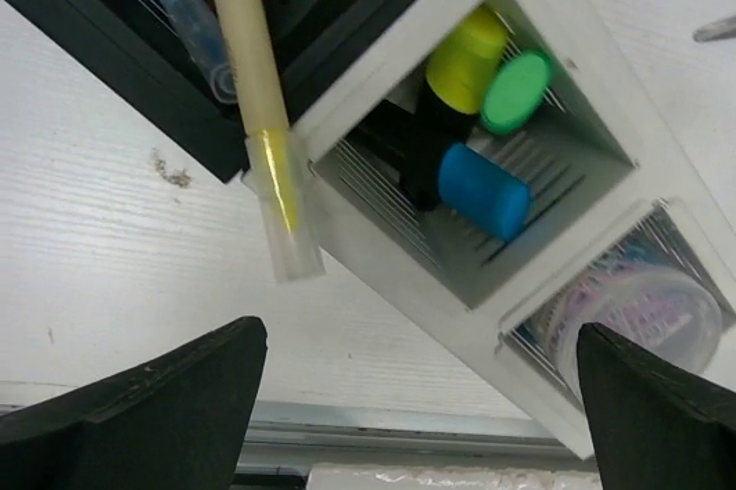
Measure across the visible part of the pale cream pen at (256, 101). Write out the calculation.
True size ≈ 1.1 cm
Endpoints: (238, 106), (282, 96)
Size in the image = √((282 - 238)² + (106 - 96)²) = 45 px
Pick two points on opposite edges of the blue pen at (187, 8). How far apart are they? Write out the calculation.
True size ≈ 1.1 cm
Endpoints: (169, 20), (203, 0)
Size in the image = √((203 - 169)² + (20 - 0)²) = 39 px
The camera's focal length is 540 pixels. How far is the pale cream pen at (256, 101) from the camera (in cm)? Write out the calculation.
Depth = focal length × true size / size in the image = 540 × 1.1 / 45 = 13.2 cm
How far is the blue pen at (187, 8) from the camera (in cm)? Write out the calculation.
Depth = focal length × true size / size in the image = 540 × 1.1 / 39 = 15.2 cm
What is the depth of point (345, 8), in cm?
14.3
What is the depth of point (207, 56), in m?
0.144
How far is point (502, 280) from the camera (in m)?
0.188
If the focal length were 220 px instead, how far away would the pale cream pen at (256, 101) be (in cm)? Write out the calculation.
Depth = focal length × true size / size in the image = 220 × 1.1 / 45 = 5.4 cm
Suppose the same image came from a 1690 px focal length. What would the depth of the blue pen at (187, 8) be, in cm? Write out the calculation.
Depth = focal length × true size / size in the image = 1690 × 1.1 / 39 = 47.7 cm
